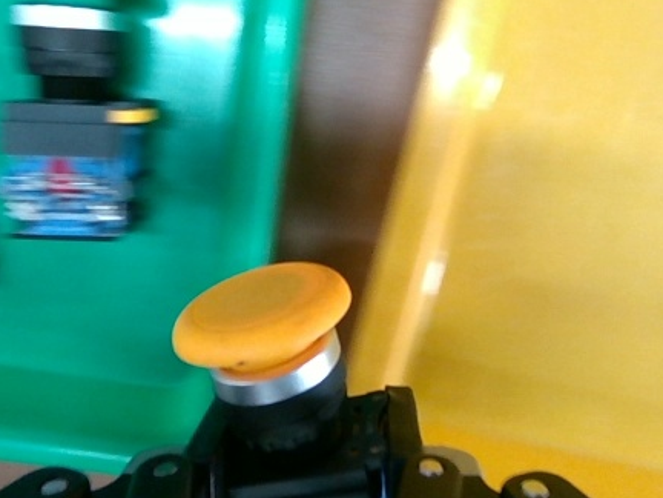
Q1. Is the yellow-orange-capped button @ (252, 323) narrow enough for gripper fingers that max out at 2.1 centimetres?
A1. no

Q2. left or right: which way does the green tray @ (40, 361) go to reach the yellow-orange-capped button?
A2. right

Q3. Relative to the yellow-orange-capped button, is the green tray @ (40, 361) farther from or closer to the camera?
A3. farther

